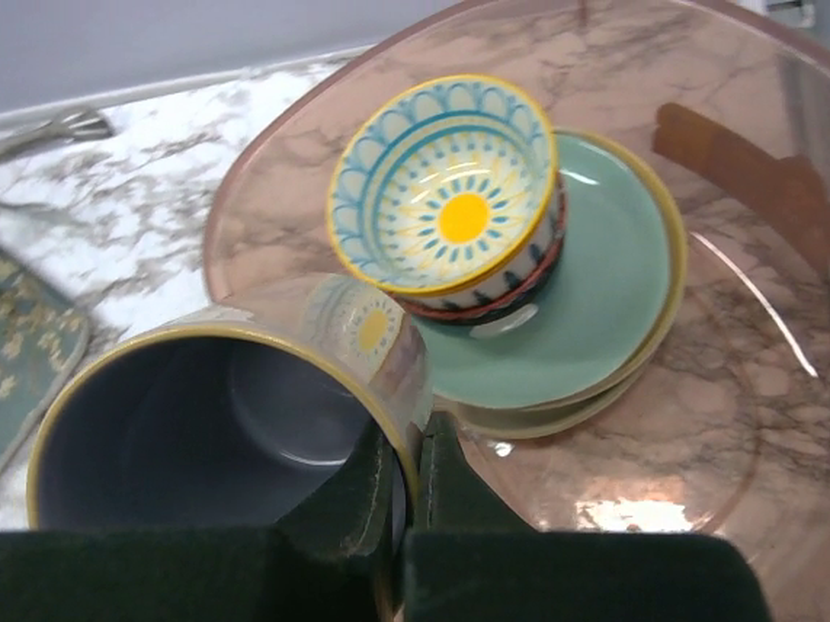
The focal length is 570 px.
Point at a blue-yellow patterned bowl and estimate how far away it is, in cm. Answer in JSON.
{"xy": [442, 217], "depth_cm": 32.6}
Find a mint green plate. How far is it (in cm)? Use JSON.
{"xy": [601, 304], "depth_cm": 35.7}
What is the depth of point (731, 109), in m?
0.452
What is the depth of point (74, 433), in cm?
12.1
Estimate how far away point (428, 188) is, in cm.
33.0
